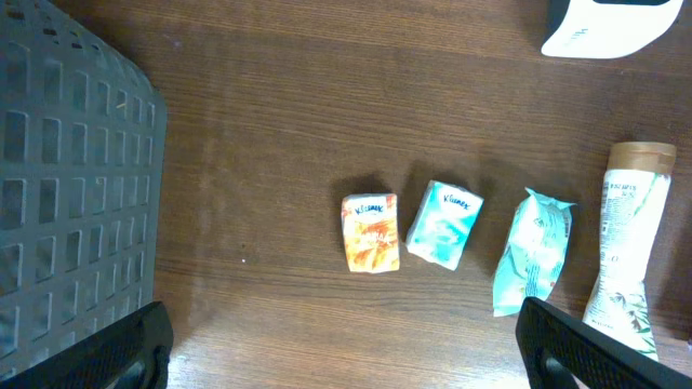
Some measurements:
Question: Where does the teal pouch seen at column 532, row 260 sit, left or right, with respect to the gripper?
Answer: With respect to the fingers, the teal pouch seen at column 532, row 260 is located on the right.

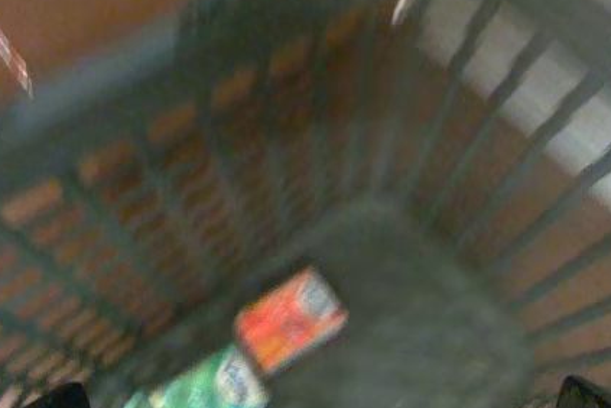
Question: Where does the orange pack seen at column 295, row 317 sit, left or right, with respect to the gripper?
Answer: With respect to the fingers, the orange pack seen at column 295, row 317 is located on the left.

